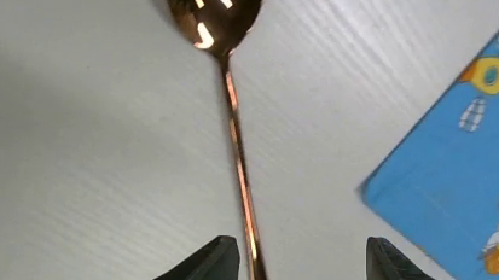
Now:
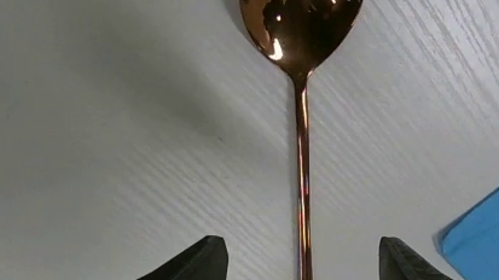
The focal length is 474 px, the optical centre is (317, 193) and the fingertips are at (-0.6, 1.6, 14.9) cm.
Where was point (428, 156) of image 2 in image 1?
[339, 116]
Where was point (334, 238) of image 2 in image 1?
[271, 196]
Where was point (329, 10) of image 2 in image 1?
out of view
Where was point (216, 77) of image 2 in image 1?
[153, 66]
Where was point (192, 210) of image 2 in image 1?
[140, 185]
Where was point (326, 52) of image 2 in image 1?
[243, 32]
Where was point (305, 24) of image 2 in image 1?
[222, 9]
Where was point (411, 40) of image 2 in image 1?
[308, 18]
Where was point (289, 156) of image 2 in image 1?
[223, 127]
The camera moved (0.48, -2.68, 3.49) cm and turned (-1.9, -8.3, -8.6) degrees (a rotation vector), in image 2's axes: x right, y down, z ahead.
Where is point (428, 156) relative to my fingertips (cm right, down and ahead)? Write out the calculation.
Match in image 1: (339, 116)
Lens distortion: small
With the camera's turn undone = (339, 116) rotated by (1.9, 8.3, 8.6) degrees = (422, 108)
Disparity in y = 108 - 156 = -48 px
Pixels from centre = 108 - 193 = -85 px
Depth = (focal length × move down - pixels from centre × move ahead) / disparity = (474 × (-2.68) - (-85) × 3.49) / (-48) = (-1270.32 - (-296.65)) / (-48) = -973.67 / (-48) = 20.3 cm
Right of the camera = (x - centre x) × depth / focal length = (428 - 317) × 20.3 / 474 = 4.8 cm
Down from the camera = (y - centre y) × depth / focal length = (156 - 193) × 20.3 / 474 = -1.6 cm
Offset = (right, down, depth) - fingertips = (4.8, -1.6, 20.3) - (-0.6, 1.6, 14.9) = (5.4, -3.2, 5.4) cm
Would the fingertips close on that exact spot? no
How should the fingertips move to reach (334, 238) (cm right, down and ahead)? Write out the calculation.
Match in image 1: (271, 196)
Lens distortion: small
With the camera's turn undone = (271, 196) rotated by (1.9, 8.3, 8.6) degrees = (341, 179)
Disparity in y = 179 - 238 = -59 px
Pixels from centre = 179 - 193 = -14 px
Depth = (focal length × move down - pixels from centre × move ahead) / disparity = (474 × (-2.68) - (-14) × 3.49) / (-59) = (-1270.32 - (-48.86)) / (-59) = -1221.46 / (-59) = 20.7 cm
Right of the camera = (x - centre x) × depth / focal length = (334 - 317) × 20.7 / 474 = 0.7 cm
Down from the camera = (y - centre y) × depth / focal length = (238 - 193) × 20.7 / 474 = 2.0 cm
Offset = (right, down, depth) - fingertips = (0.7, 2.0, 20.7) - (-0.6, 1.6, 14.9) = (1.3, 0.4, 5.8) cm
Would the fingertips close on that exact spot? no
